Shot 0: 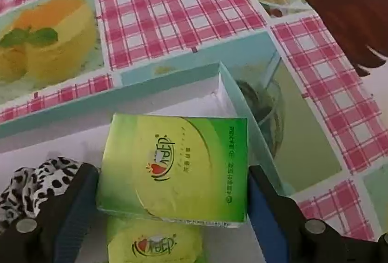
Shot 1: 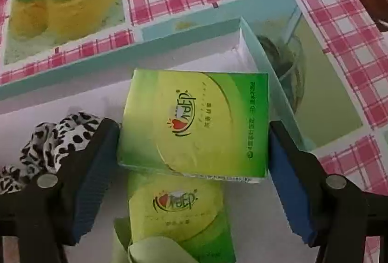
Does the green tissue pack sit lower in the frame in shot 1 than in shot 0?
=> no
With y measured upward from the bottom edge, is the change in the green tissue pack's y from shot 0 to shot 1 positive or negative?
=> positive
